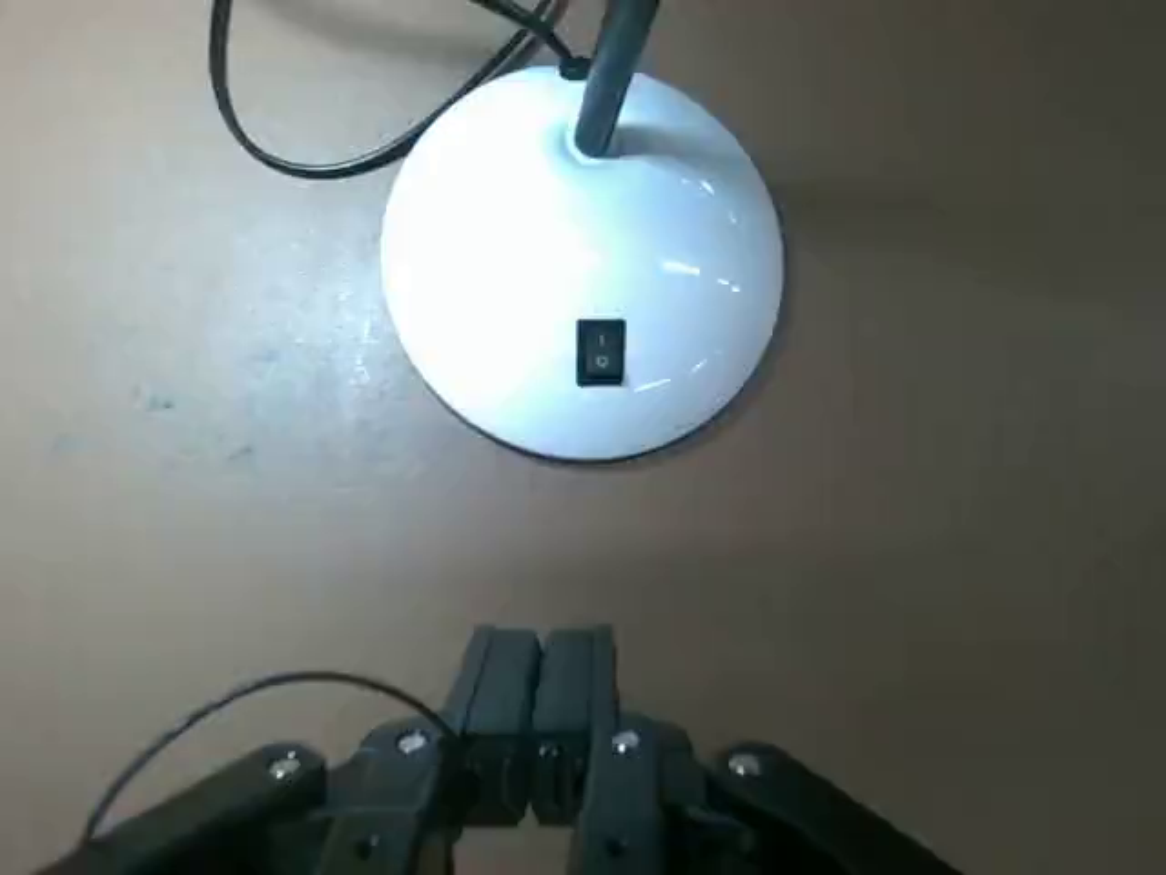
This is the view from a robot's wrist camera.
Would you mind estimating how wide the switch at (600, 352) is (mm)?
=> I'd say 15 millimetres.
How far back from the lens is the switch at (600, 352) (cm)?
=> I'd estimate 22.0 centimetres.
